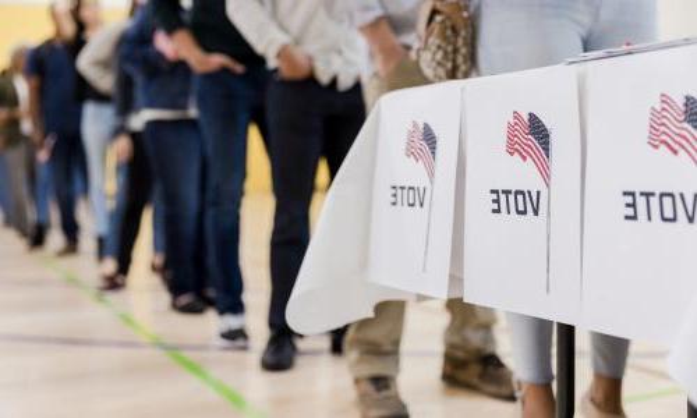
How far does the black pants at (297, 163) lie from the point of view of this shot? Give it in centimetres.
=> 384.6 centimetres
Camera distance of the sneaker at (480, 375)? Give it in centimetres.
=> 363.2 centimetres
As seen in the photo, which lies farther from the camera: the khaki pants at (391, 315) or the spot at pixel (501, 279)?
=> the khaki pants at (391, 315)
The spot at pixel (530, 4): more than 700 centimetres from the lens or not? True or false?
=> false
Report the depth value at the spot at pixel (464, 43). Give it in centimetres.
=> 303.8 centimetres
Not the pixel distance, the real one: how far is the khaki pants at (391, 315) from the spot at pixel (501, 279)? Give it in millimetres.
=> 952 millimetres
